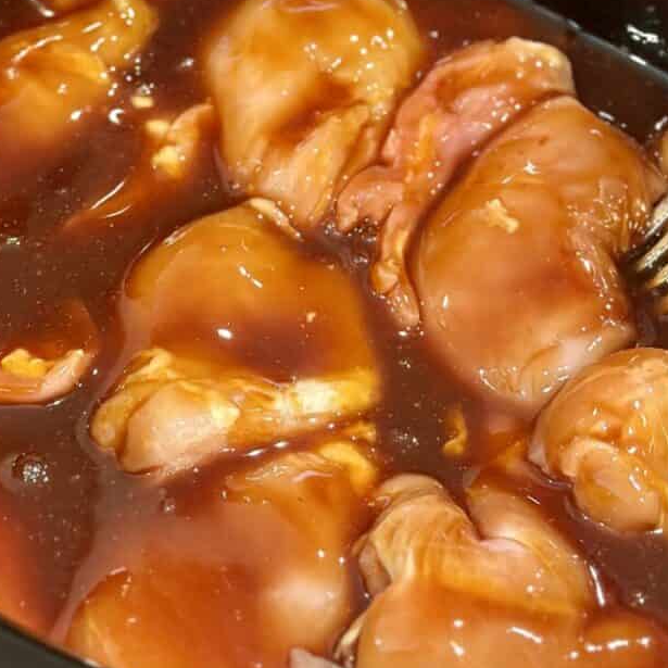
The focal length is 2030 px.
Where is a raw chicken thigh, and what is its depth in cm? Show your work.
Location: (536, 254)
Edges: (479, 392), (591, 112)
Size in the image = √((591 − 479)² + (392 − 112)²) = 302 px
True size ≈ 7.0 cm
Depth = focal length × true size / size in the image = 2030 × 7.0 / 302 = 47.1 cm
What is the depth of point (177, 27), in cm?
52.1
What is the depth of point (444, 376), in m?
0.465
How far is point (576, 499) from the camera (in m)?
0.442
